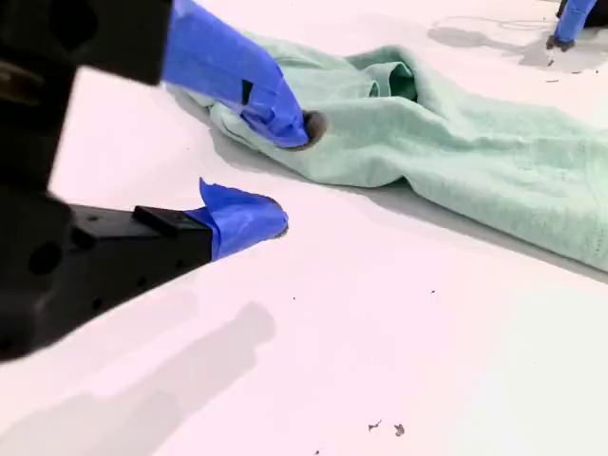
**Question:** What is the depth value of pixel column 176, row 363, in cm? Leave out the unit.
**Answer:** 15

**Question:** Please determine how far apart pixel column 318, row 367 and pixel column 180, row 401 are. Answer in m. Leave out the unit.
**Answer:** 0.05

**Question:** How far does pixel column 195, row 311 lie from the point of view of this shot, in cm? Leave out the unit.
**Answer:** 17

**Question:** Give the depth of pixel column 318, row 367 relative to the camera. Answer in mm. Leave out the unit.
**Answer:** 151

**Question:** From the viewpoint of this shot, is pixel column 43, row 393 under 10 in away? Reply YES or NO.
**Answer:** YES.

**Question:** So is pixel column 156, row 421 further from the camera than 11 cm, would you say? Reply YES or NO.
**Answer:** YES.

